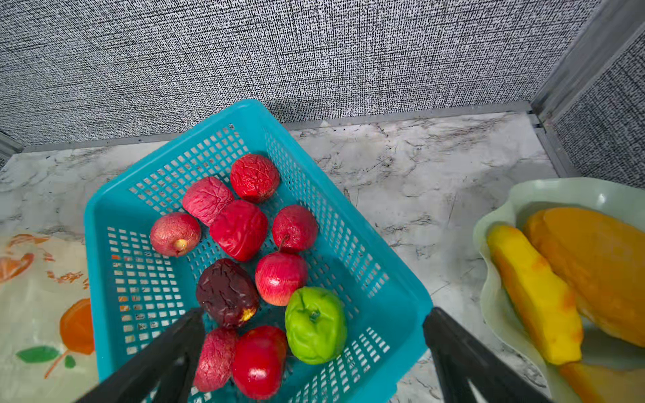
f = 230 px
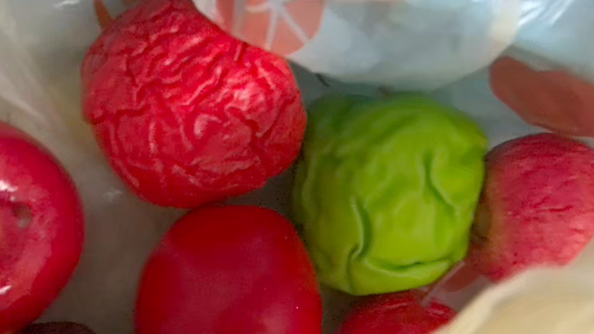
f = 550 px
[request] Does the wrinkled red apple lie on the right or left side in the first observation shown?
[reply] left
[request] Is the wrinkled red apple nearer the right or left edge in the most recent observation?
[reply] right
